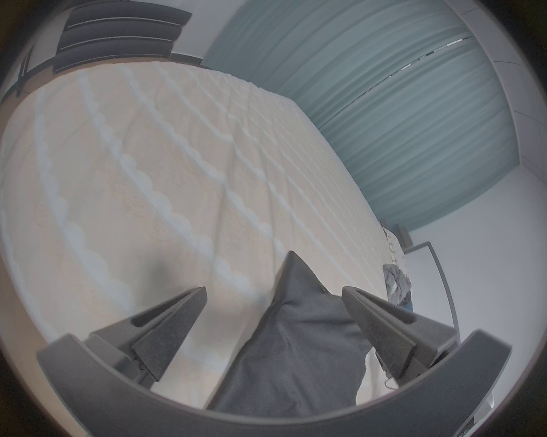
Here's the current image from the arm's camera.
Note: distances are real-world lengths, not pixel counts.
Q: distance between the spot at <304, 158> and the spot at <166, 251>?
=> I'd say 17.2 inches.
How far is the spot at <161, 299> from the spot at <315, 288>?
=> The distance is about 7.0 inches.
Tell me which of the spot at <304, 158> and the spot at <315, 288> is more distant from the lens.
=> The spot at <304, 158> is more distant.
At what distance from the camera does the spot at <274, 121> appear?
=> Depth: 16.2 inches.
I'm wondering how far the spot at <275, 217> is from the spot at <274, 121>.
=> Looks like 14.1 inches.
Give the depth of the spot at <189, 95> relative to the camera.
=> Approximately 7.4 inches.
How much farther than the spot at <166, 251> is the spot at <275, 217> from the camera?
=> About 4.5 inches.
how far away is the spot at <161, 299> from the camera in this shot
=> It's about 3.3 inches away.
